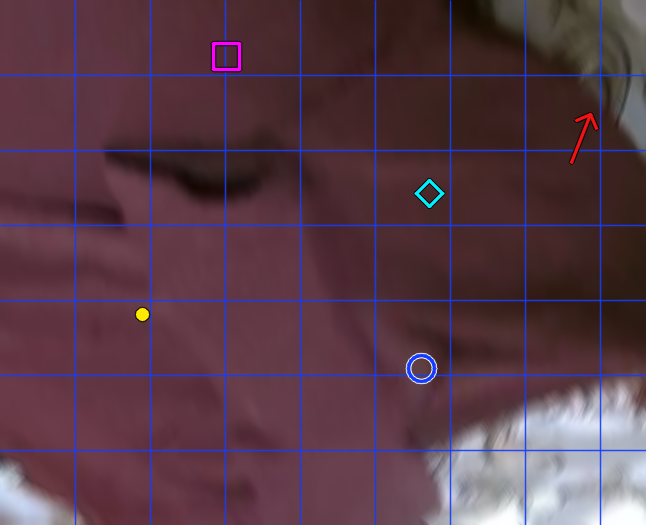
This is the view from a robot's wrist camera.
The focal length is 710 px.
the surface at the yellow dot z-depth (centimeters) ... 35.7
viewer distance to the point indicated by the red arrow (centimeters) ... 22.7
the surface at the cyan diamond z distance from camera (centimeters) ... 25.1
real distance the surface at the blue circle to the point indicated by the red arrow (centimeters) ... 14.5
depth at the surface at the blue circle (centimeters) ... 32.5
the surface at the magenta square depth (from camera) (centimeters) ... 22.8
